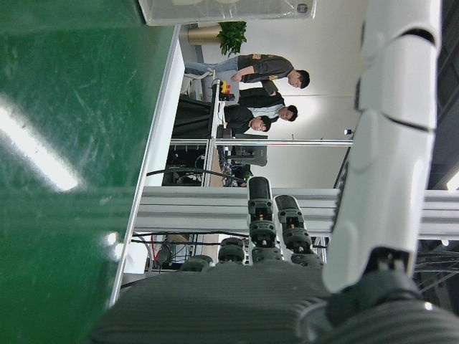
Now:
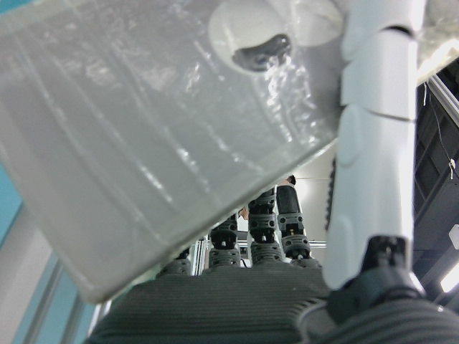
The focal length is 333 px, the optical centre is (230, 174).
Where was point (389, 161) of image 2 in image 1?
moved
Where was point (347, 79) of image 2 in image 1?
moved
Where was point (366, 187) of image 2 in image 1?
moved
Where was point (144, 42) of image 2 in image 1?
out of view
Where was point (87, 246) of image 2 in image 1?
out of view
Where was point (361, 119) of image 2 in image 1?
moved
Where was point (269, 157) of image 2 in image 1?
out of view
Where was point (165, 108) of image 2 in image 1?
out of view
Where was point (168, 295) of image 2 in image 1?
on the gripper
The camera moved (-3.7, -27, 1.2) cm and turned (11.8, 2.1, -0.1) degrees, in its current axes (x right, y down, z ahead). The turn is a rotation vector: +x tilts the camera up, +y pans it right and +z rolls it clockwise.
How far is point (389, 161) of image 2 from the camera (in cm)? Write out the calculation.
Same point in image 1: it moved, so can't triangulate
Estimated depth ≈ 7.4 cm
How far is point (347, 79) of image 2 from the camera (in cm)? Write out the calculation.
Same point in image 1: it moved, so can't triangulate
Estimated depth ≈ 8.3 cm
